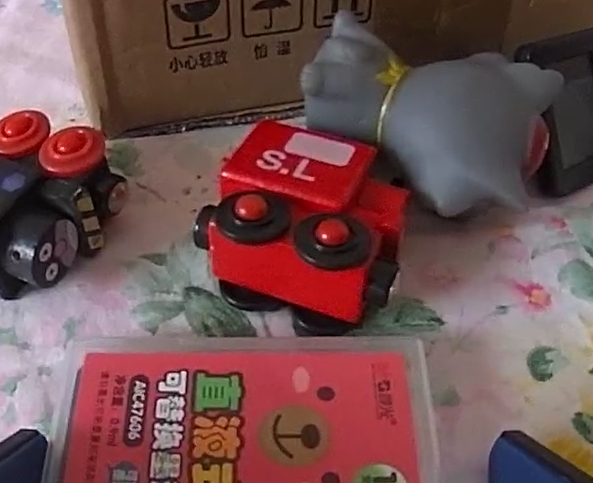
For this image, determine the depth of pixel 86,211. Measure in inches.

6.9 in

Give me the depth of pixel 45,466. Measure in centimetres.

13.8 cm

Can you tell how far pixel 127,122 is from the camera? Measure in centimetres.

22.0 cm

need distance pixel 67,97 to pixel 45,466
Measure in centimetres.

15.5 cm

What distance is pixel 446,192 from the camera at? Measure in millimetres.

182 mm

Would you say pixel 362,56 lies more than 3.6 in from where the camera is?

yes

